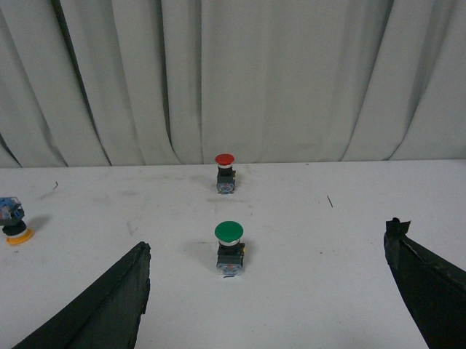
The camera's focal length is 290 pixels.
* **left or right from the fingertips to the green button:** left
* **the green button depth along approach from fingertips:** 22.7 cm
